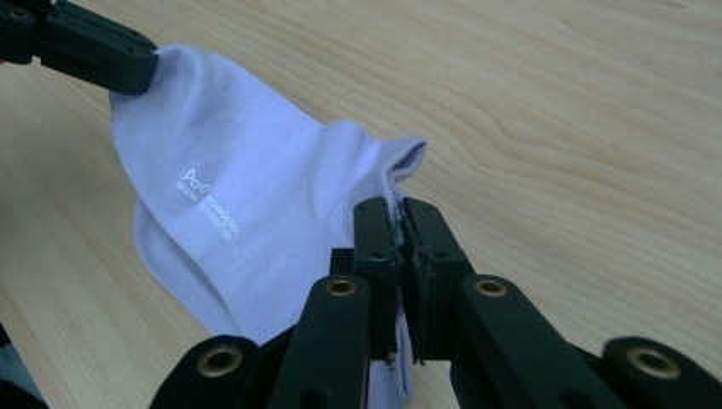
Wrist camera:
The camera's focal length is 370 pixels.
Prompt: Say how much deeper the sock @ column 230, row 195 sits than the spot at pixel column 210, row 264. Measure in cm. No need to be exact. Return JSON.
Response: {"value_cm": 2}

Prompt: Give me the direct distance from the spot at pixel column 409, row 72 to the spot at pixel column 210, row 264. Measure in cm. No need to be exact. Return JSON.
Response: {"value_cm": 18}

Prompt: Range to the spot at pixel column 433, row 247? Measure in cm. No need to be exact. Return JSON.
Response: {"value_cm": 8}

